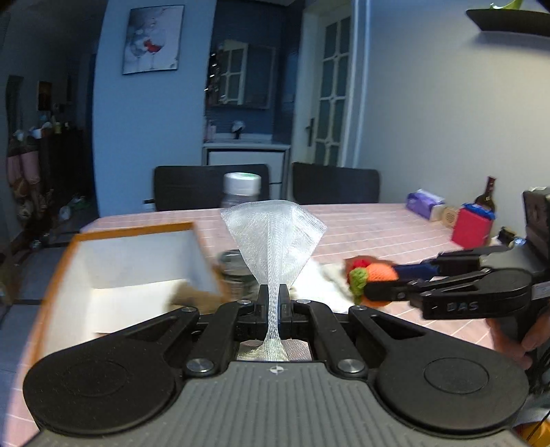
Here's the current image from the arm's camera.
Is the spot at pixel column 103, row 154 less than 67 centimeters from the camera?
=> no
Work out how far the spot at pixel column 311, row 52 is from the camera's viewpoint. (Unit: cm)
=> 184.7 centimeters
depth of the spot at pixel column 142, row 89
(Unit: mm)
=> 1534 millimeters
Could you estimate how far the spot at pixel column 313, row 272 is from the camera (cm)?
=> 43.9 centimeters
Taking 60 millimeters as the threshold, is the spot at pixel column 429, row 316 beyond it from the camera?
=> yes
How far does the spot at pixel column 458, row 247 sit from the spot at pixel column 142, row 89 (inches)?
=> 84.3 inches
